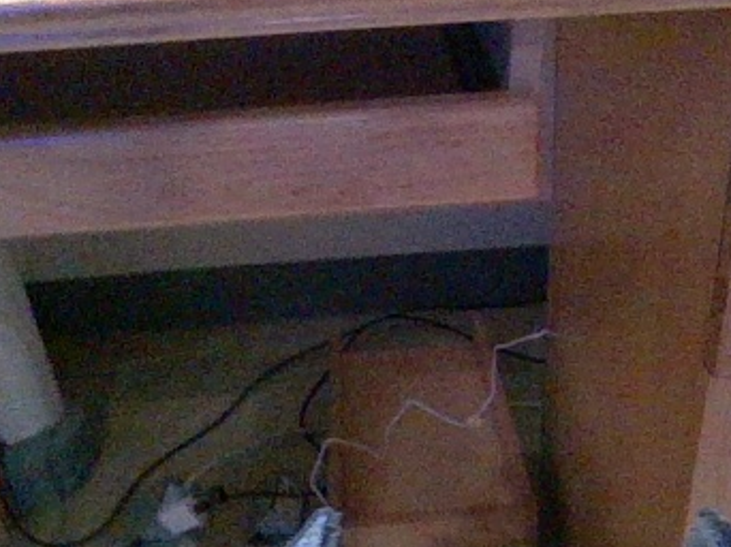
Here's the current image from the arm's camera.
* **point (383, 11) depth value:** 336 mm
* **distant one of point (509, 120), point (75, 407):** Point (75, 407)
* **sensor-to-point (477, 436) distance:** 1093 mm
* **range to point (496, 1):** 337 mm
* **point (84, 539) range from camera:** 1137 mm
